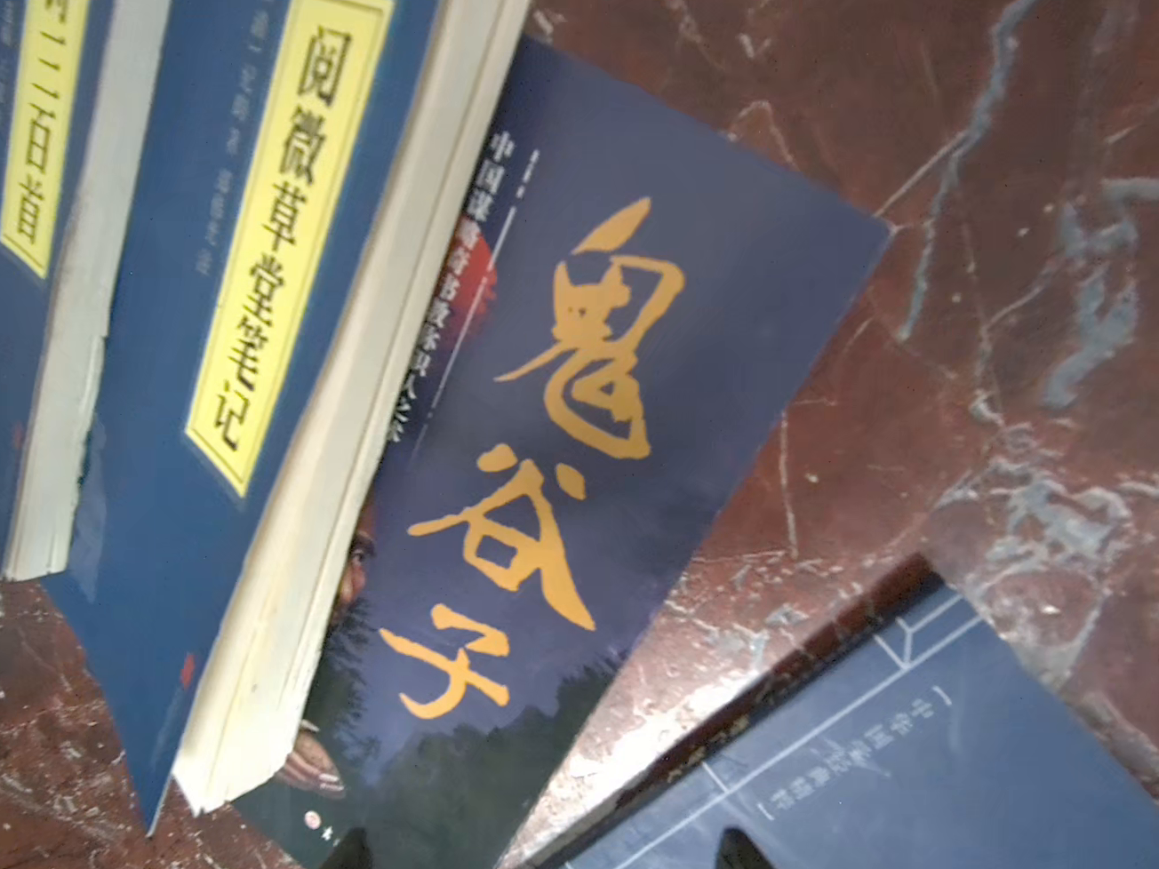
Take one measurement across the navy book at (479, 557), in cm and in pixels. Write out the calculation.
Actual span ≈ 20.4 cm
Opposite edges: (315, 864), (709, 131)
Span in pixels = sqrt((709 - 315)^2 + (864 - 131)^2) = 832 px
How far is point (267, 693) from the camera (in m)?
0.147
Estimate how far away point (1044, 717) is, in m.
0.123
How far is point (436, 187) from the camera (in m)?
0.113
